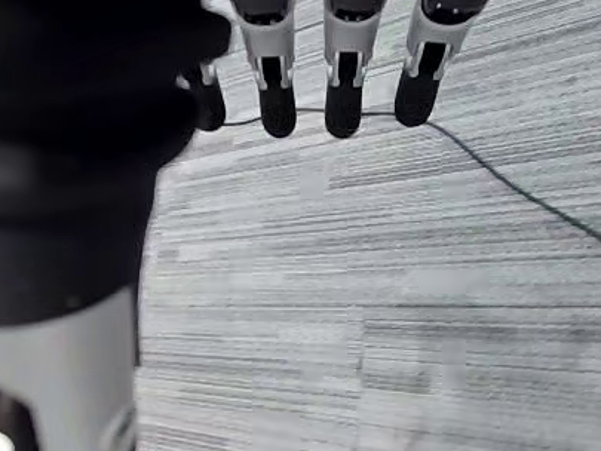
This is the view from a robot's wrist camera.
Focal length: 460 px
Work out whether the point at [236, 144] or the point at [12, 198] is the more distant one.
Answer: The point at [236, 144]
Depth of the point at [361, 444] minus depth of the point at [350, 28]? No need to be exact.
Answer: 0.45 metres
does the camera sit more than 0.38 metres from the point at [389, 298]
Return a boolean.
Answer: True
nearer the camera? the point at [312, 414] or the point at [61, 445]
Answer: The point at [61, 445]
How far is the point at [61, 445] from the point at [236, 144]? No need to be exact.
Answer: 0.85 metres
